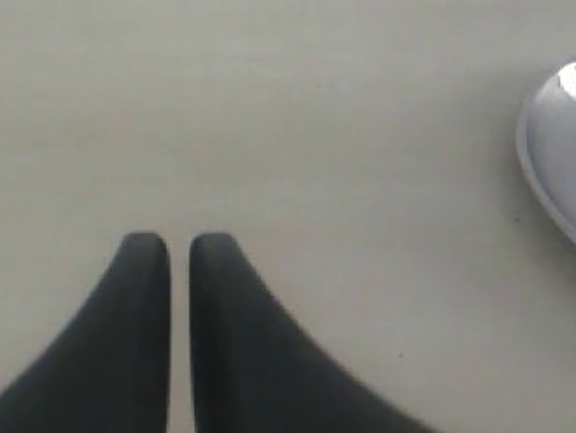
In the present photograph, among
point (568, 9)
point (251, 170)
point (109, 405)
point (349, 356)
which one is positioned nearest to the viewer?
point (109, 405)

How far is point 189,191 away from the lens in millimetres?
381

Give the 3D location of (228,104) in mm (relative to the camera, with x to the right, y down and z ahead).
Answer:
(-29, -56, 429)

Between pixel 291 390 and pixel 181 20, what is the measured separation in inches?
16.98

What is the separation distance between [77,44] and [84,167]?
0.105 metres

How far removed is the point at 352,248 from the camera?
1.189 feet

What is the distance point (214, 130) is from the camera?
41.3 centimetres

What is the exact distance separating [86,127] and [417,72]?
17.5cm

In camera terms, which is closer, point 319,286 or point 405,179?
point 319,286

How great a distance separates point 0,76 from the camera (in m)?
0.437

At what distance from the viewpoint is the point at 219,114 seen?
42.3 centimetres

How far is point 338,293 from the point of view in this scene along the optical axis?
34.4 cm

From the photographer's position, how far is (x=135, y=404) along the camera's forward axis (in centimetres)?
7.5

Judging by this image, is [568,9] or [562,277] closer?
[562,277]

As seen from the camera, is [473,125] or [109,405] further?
[473,125]

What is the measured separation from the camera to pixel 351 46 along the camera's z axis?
0.475 m

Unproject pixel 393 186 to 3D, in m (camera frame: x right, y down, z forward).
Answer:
(0.046, -0.014, 0.392)

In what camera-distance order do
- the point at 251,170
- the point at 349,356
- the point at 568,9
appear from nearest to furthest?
the point at 349,356 < the point at 251,170 < the point at 568,9

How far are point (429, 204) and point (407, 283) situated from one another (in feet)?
0.158

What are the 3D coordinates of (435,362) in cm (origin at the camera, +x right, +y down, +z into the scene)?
(5.1, 5.0, 32.5)

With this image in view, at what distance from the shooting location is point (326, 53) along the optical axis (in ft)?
1.536

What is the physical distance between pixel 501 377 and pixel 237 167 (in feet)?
0.467

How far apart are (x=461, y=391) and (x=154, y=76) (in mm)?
223
